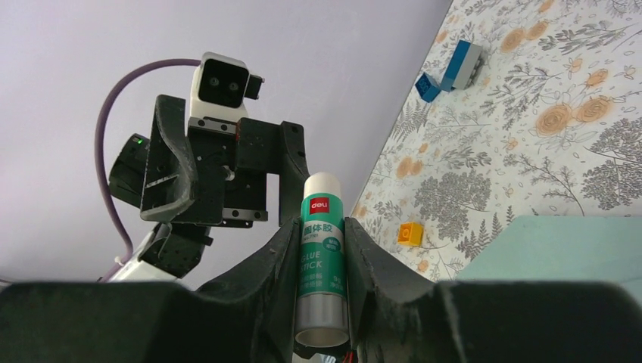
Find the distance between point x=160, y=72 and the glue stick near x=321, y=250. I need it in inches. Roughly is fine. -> about 27 in
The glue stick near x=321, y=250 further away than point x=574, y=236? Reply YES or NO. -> NO
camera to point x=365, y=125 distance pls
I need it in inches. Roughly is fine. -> about 32 in
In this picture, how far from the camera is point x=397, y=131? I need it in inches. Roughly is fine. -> about 28 in
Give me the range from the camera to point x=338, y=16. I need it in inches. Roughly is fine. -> about 29 in
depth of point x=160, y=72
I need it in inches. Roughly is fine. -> about 26 in
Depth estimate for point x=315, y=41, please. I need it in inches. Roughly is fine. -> about 29 in
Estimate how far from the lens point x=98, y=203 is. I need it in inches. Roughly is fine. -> about 27 in
